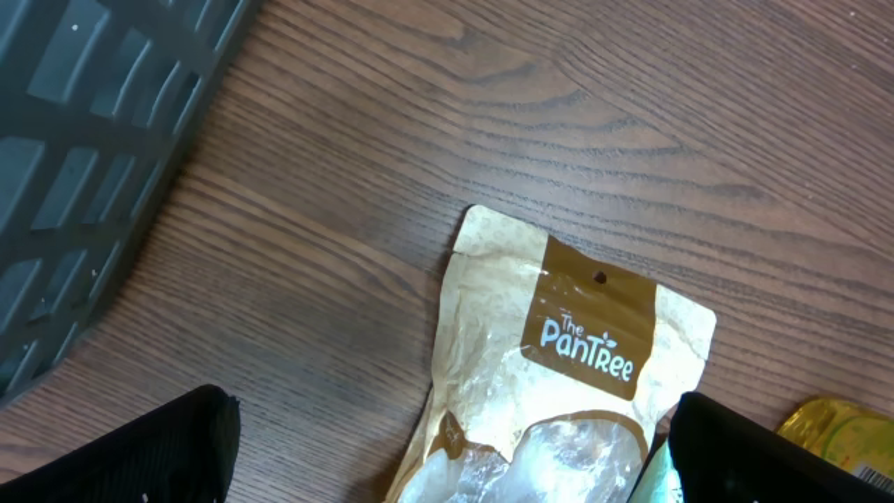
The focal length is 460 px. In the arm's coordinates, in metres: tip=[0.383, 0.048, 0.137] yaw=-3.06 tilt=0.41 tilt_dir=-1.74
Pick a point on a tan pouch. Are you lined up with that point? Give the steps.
Tan pouch: at (573, 344)
Spot straight below the gripper: (416, 301)
Error right in the picture ~ 0.073 m
Error up in the picture ~ -0.016 m
Picture right, in the arm's axes = (cos(yaw), sin(yaw)) = (cos(-3.06), sin(-3.06)) = (-0.997, -0.082)
Picture up, in the arm's axes = (-sin(yaw), cos(yaw)) = (0.082, -0.997)
Move = error right * picture right + error up * picture up = 0.073 * (-0.997, -0.082) + (-0.016) * (0.082, -0.997) = (-0.074, 0.010) m
New position = tip + move = (0.383, 0.048) + (-0.074, 0.010) = (0.309, 0.058) m
Distance to move = sqrt((-0.074)**2 + 0.010**2) = 0.075 m
Lined up (within 0.02 m)? 0.075 >= 0.02, so no
